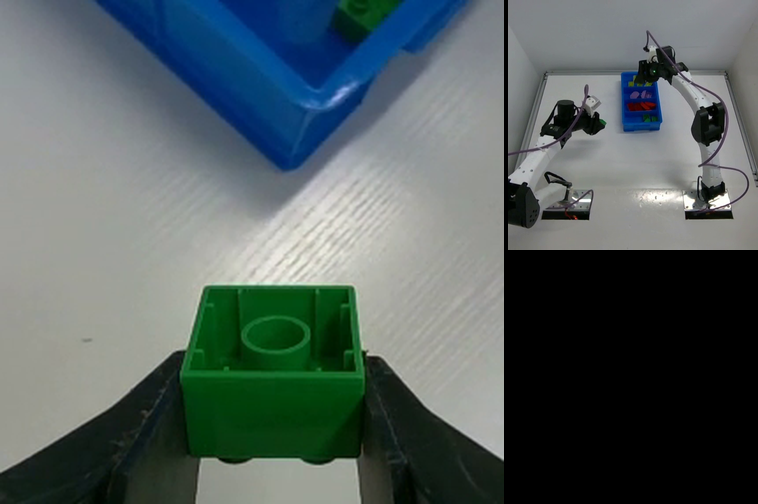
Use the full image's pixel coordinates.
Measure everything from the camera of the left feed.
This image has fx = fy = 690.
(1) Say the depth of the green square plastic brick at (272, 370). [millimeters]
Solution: 132mm
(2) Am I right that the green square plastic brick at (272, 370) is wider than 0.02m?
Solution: Yes
